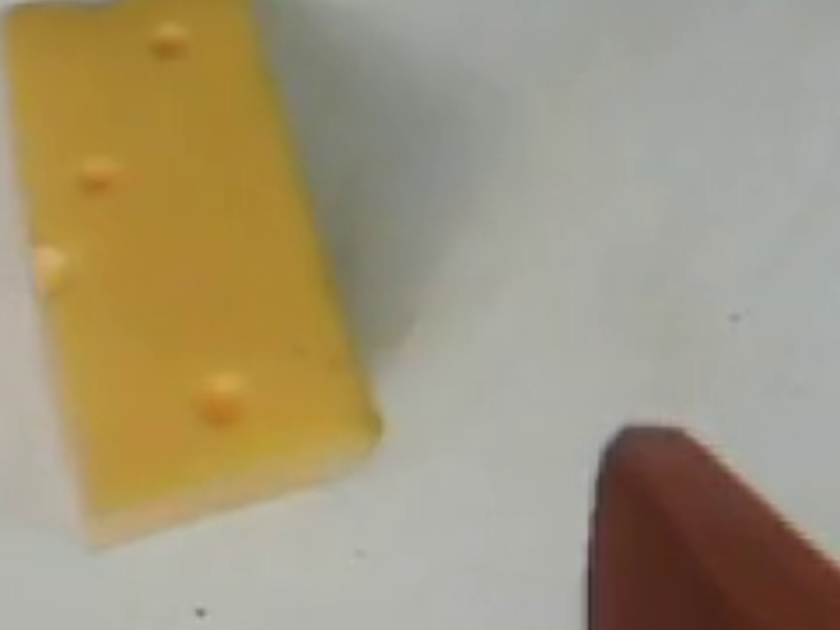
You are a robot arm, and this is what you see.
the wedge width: 0.032 m
